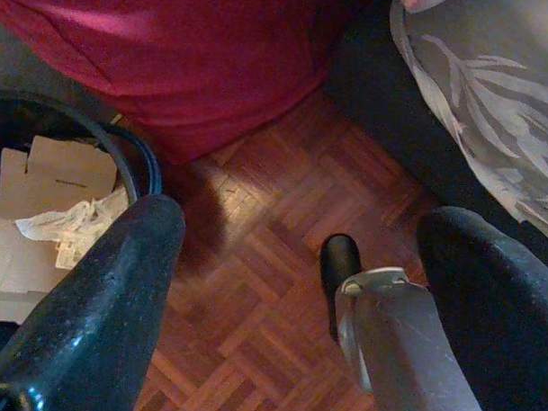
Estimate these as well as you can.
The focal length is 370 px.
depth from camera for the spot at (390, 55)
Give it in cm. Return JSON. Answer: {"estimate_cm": 42}
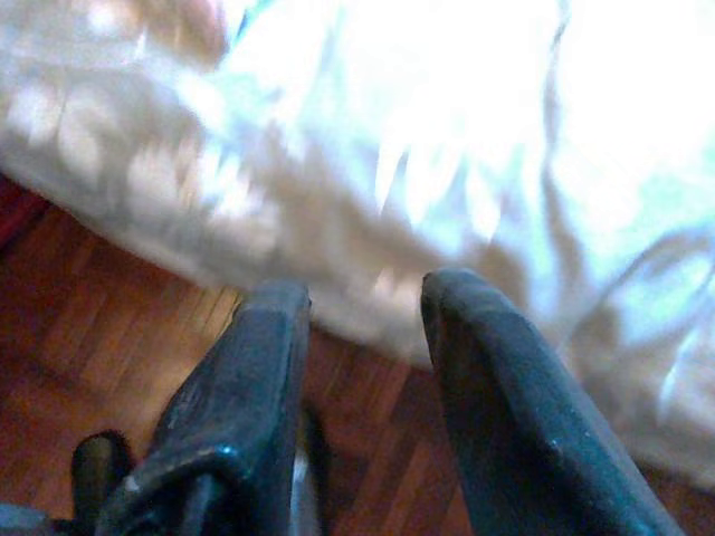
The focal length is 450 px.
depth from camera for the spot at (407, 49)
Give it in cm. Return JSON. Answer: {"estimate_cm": 25}
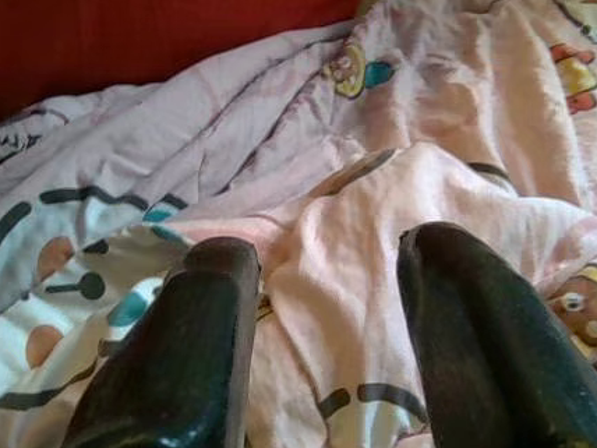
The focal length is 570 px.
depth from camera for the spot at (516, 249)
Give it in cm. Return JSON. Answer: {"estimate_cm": 37}
